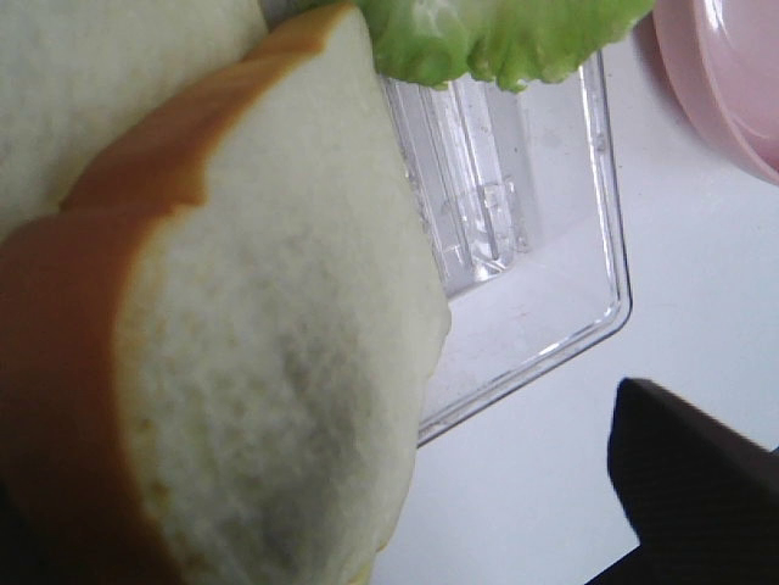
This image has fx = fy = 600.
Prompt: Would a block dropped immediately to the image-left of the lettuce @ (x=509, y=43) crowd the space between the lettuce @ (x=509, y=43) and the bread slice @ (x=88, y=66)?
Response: yes

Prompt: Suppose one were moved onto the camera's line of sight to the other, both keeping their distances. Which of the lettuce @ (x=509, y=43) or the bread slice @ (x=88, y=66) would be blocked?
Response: the lettuce

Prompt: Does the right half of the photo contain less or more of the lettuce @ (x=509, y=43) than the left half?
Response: more

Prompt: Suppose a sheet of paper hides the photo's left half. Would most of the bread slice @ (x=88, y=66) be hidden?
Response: yes

